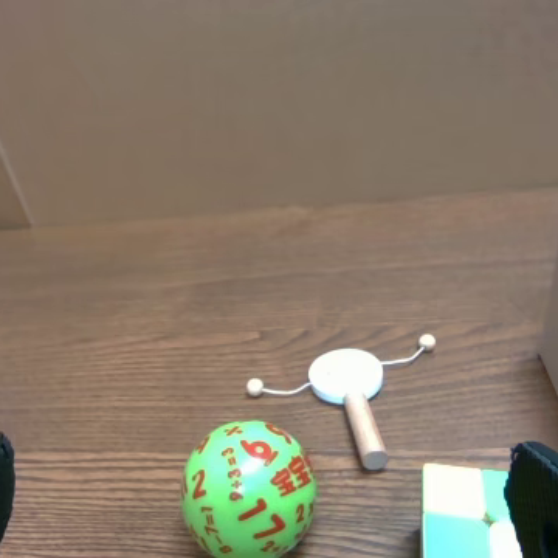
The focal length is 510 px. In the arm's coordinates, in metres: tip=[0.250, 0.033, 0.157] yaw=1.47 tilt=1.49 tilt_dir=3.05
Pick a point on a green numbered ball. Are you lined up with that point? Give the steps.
Green numbered ball: pixel (248, 487)
Where the gripper would land if it went straight down: below the picture
Error right in the picture ≈ -0.020 m
Error up in the picture ≈ 0.076 m
Picture right, in the arm's axes = (cos(yaw), sin(yaw)) = (cos(1.47), sin(1.47)) = (0.101, 0.995)
Picture up, in the arm's axes = (-sin(yaw), cos(yaw)) = (-0.995, 0.101)
Move = error right × picture right + error up × picture up = -0.020 × (0.101, 0.995) + 0.076 × (-0.995, 0.101) = (-0.078, -0.012) m
Target = tip + move = (0.250, 0.033) + (-0.078, -0.012) = (0.172, 0.021) m
Length of the move = √((-0.078)² + (-0.012)²) = 0.079 m
Lined up (within 0.02 m)? 0.079 ≥ 0.02, so no
